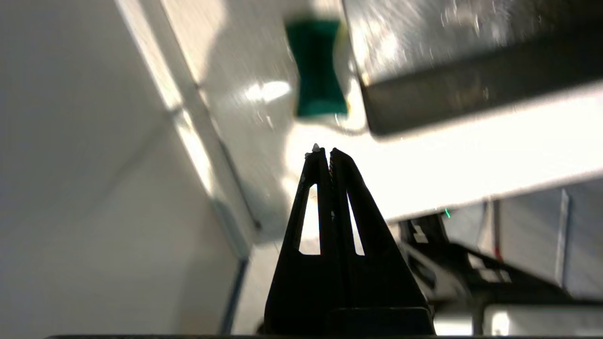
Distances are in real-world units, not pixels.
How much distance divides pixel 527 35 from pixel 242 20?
457mm

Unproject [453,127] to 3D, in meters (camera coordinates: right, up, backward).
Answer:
(0.162, 0.049, -0.322)

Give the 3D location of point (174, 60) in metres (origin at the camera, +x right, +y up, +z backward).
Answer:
(-0.116, 0.104, -0.279)

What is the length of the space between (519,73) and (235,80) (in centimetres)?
36.9

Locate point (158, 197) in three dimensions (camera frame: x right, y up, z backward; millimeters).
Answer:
(-110, -19, -239)

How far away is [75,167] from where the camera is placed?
17.2 centimetres

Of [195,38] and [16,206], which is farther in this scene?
[195,38]

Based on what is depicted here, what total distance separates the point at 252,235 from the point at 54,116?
240mm

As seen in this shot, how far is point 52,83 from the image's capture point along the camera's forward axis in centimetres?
16.9

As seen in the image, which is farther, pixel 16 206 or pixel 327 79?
pixel 327 79

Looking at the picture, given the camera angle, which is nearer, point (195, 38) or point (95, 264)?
point (95, 264)

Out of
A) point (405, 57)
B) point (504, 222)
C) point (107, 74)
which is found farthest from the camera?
point (504, 222)

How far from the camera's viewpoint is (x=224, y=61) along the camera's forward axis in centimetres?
30.5

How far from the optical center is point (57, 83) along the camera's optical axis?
17.2cm

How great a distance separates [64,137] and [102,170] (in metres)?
0.029

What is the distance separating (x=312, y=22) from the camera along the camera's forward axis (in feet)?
0.910

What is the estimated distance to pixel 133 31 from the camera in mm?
248

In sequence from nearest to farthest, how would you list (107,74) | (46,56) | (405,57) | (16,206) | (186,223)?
(16,206)
(46,56)
(107,74)
(186,223)
(405,57)

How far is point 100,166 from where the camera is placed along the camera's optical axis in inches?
7.49

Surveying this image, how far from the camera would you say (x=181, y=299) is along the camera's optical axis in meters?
0.235

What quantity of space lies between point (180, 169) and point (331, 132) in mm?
159

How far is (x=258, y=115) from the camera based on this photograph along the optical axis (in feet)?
1.080

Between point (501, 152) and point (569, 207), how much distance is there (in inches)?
28.04
